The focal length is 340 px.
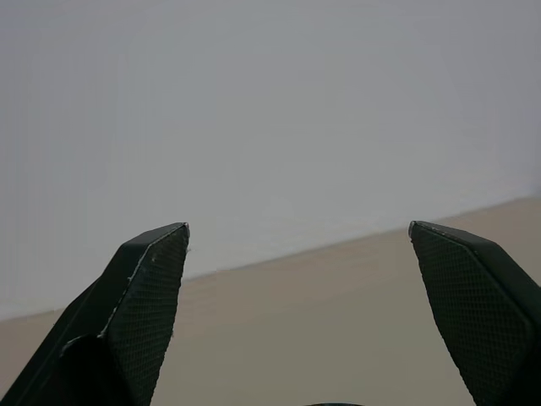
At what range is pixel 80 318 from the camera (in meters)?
0.059

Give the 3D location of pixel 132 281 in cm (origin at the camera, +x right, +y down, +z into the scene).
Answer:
(-2.7, 1.5, 6.5)

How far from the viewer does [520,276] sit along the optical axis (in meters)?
0.066

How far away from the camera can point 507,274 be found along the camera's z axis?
0.066 metres

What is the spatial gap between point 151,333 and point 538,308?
0.075 metres

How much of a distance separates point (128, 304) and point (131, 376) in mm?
15

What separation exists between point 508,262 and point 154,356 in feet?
0.260

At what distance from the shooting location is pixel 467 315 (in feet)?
0.243

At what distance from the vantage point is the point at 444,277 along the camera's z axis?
85mm

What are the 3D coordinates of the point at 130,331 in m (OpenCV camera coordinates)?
(-0.027, 0.024, 0.064)

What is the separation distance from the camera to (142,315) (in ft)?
0.223

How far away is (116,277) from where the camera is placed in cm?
6.6

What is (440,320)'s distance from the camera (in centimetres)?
8.6

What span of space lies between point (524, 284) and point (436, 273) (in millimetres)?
25

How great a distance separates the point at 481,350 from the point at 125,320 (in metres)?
0.073

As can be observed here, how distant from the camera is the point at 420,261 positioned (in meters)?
0.099

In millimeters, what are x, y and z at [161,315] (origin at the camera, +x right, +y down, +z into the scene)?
(-26, 26, 79)
